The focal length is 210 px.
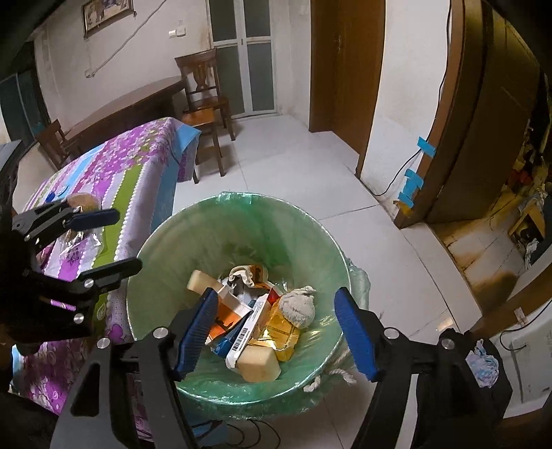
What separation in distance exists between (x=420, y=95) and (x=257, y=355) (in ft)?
3.772

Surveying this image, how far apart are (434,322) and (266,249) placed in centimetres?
99.7

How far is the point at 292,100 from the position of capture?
6.864ft

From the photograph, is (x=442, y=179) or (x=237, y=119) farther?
(x=237, y=119)

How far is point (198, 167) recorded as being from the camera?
5.265 ft

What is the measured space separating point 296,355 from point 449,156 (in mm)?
1145

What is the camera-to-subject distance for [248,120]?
220.7 cm

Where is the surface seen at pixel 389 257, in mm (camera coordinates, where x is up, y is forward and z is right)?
(-115, 1016, 613)

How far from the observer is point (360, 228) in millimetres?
1147

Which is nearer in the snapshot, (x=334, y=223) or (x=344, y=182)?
(x=334, y=223)

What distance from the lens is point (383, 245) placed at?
3.496 ft

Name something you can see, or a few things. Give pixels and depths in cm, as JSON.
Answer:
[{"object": "crumpled grey paper ball", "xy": [299, 307], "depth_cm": 24.3}, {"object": "green bag", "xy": [193, 235], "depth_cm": 27.9}]

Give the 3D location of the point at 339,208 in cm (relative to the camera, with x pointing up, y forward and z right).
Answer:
(16.7, 125.3, 39.8)

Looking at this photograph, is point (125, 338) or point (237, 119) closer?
point (125, 338)

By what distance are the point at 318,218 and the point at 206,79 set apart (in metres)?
1.837

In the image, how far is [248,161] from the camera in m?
1.614

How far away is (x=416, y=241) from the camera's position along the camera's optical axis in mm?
1064

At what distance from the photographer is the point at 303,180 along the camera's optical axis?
1.440 metres
